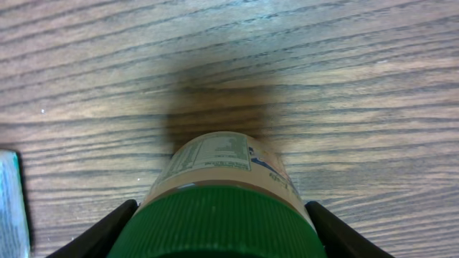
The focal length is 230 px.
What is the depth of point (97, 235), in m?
0.064
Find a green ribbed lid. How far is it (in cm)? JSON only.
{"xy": [225, 221], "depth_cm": 5.5}
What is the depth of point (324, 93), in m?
0.119
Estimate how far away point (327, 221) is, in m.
0.071
